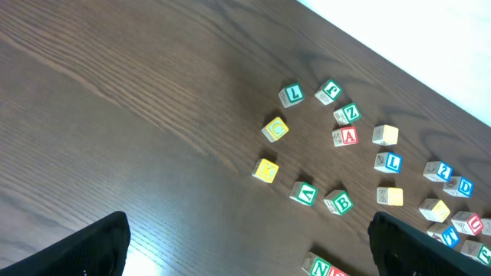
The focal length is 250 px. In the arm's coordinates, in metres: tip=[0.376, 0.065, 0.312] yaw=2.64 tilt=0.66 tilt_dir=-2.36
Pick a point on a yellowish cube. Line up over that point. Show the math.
Yellowish cube: at (389, 195)
Spot straight below the gripper: (204, 192)
Offset right in the picture ≈ 0.317 m
Offset up in the picture ≈ -0.005 m
Picture right, in the arm's axes = (cos(yaw), sin(yaw)) = (cos(2.64), sin(2.64)) = (-0.877, 0.481)
Picture up, in the arm's axes = (-sin(yaw), cos(yaw)) = (-0.481, -0.877)
Move = offset right × picture right + offset up × picture up = 0.317 × (-0.877, 0.481) + (-0.005) × (-0.481, -0.877) = (-0.276, 0.157) m
Goal = tip + move = (0.376, 0.065) + (-0.276, 0.157) = (0.100, 0.222) m
Distance to move = √((-0.276)² + 0.157²) = 0.318 m
Lined up before moving (within 0.02 m)? 0.318 ≥ 0.02, so no
